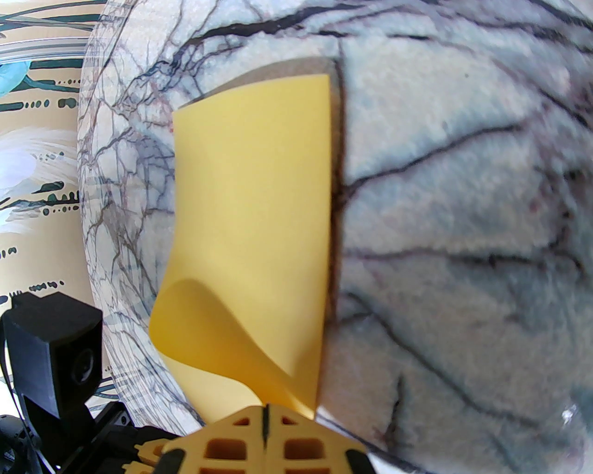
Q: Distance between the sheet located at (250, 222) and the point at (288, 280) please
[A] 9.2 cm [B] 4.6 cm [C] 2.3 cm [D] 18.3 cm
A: [C] 2.3 cm
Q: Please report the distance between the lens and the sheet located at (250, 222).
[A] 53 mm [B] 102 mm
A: [B] 102 mm
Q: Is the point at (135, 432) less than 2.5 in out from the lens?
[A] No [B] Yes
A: [A] No
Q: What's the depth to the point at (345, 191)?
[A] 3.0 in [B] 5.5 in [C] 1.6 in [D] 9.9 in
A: [A] 3.0 in
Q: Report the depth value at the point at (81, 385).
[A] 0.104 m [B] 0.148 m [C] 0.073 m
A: [A] 0.104 m
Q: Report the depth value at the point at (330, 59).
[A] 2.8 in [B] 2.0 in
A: [A] 2.8 in
